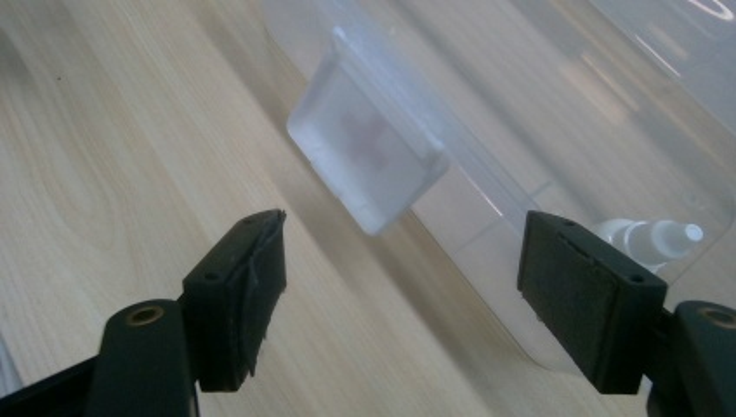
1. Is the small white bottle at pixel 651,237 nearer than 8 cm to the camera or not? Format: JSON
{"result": false}
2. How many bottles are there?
One bottle.
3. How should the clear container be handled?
Hold it firmly by its sides and keep it level so that nothing inside tips or slides.
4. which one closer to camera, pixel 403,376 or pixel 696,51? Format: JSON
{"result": "pixel 403,376"}
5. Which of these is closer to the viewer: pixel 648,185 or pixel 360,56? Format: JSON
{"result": "pixel 360,56"}
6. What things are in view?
A clear plastic container with a white latch and a small white bottle inside sits on a light wood surface, with dark gripper fingers in front.
